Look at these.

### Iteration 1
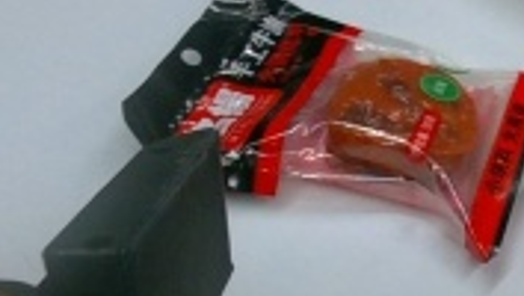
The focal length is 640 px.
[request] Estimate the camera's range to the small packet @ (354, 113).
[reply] 9.8 inches
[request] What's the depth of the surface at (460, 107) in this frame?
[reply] 9.8 inches
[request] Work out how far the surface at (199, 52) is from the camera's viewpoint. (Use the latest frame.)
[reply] 11.4 inches
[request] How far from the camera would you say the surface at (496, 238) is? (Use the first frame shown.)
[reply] 8.3 inches

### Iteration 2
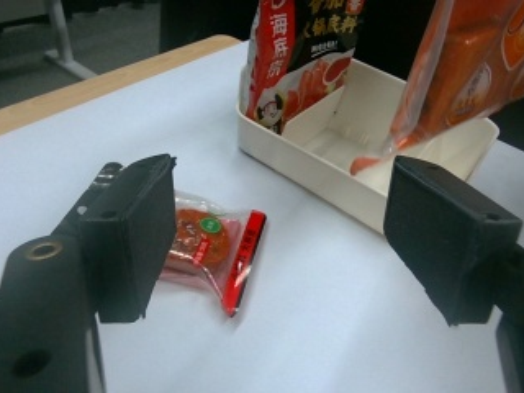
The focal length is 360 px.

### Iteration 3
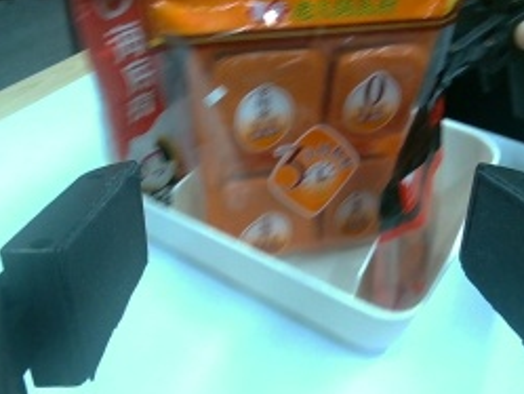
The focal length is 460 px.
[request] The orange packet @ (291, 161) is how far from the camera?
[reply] 10.8 inches
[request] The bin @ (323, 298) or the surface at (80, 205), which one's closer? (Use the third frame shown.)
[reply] the surface at (80, 205)
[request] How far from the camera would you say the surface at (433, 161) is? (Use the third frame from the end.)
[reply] 9.0 inches
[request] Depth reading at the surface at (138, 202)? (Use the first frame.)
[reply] 3.5 inches
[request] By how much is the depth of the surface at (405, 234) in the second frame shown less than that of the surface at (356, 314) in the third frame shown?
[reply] 5.8 inches
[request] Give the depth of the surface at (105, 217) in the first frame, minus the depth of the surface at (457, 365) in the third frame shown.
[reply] -7.3 inches
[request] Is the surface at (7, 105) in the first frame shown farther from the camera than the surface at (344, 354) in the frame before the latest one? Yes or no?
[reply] yes
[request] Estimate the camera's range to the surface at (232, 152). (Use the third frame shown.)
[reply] 10.2 inches
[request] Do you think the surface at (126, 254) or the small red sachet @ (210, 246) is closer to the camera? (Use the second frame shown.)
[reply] the surface at (126, 254)
